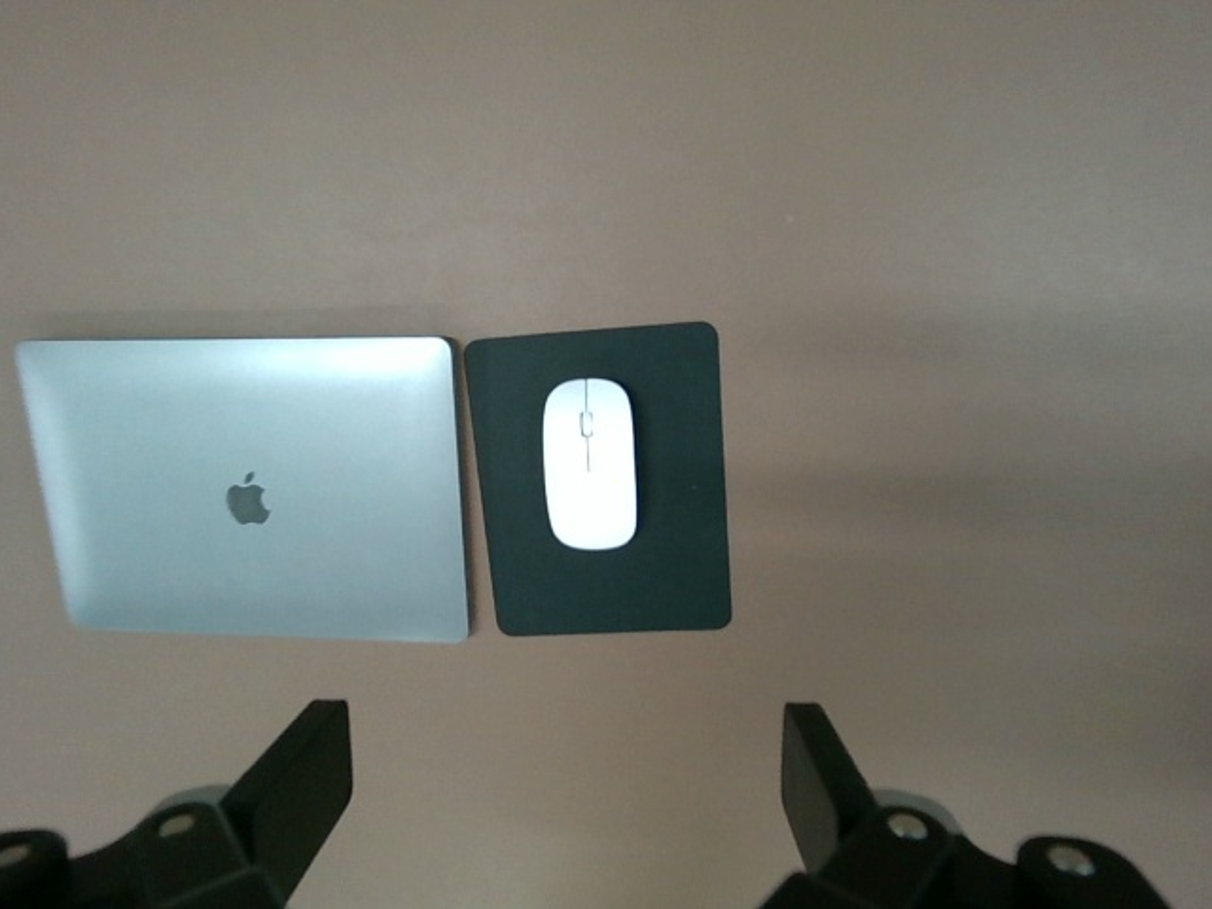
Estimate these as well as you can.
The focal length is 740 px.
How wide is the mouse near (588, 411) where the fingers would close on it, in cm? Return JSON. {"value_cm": 5.8}
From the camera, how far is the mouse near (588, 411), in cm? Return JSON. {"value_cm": 46.5}
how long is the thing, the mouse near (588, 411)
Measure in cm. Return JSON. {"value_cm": 11.4}
